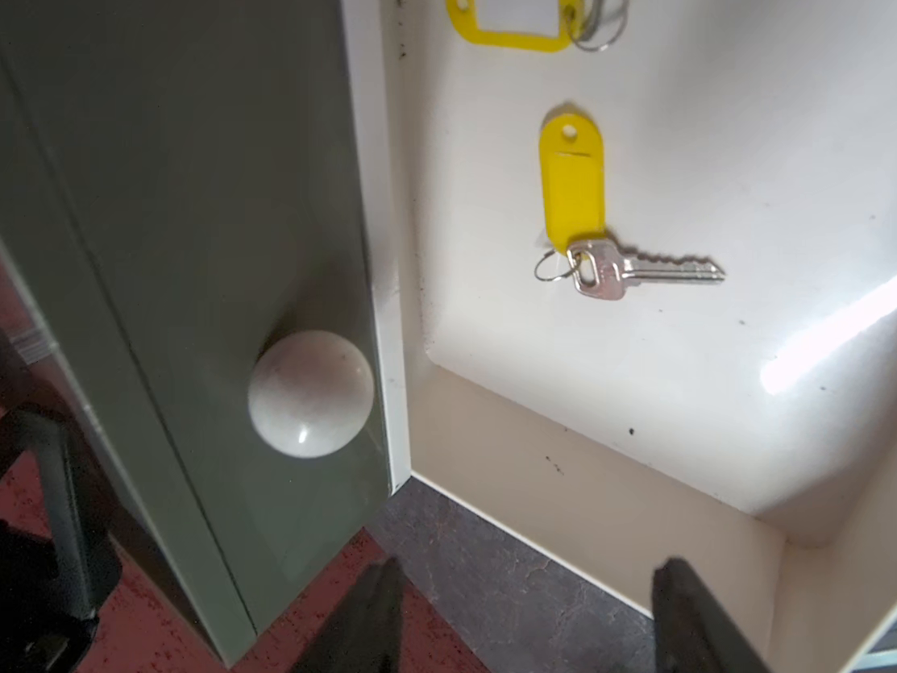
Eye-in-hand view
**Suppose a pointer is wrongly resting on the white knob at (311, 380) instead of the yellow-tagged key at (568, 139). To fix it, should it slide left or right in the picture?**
right

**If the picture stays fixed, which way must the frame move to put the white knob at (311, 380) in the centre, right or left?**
left

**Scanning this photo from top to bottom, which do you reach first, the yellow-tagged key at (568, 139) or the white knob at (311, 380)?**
the yellow-tagged key

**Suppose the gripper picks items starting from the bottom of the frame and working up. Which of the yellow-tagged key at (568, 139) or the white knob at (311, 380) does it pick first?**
the white knob

